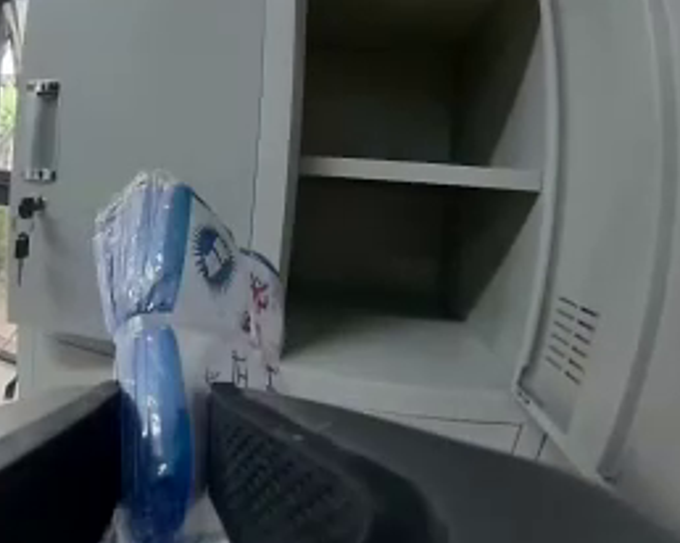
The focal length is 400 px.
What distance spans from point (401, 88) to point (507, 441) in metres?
0.587

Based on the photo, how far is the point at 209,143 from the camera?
0.345m

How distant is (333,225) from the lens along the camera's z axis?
77.5 cm

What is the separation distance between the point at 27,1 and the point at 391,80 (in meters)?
0.626

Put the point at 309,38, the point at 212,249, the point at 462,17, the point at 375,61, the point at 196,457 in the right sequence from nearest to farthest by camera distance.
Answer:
1. the point at 196,457
2. the point at 212,249
3. the point at 462,17
4. the point at 309,38
5. the point at 375,61

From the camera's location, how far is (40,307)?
1.096ft

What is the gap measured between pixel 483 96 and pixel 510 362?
36.4 cm

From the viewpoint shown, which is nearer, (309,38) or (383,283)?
(309,38)

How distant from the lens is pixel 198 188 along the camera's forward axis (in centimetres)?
35.1

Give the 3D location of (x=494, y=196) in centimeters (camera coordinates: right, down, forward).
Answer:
(21.1, -9.4, 56.1)

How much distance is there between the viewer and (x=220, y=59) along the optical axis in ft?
1.080

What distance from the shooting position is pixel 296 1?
0.333 m

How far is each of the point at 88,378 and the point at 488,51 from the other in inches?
27.00

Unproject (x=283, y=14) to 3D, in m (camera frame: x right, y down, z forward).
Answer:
(-0.038, -0.242, 0.332)

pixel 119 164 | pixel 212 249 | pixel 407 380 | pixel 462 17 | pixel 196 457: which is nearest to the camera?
pixel 196 457

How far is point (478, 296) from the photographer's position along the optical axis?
0.605m

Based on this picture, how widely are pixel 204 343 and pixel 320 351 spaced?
13.68 inches

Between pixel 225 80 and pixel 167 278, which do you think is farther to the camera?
pixel 225 80

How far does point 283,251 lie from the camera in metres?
0.383

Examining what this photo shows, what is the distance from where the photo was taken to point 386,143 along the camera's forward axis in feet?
2.445

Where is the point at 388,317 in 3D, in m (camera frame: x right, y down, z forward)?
(0.072, 0.067, 0.627)

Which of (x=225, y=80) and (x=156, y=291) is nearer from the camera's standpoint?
(x=156, y=291)

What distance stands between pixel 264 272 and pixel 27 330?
0.421 metres
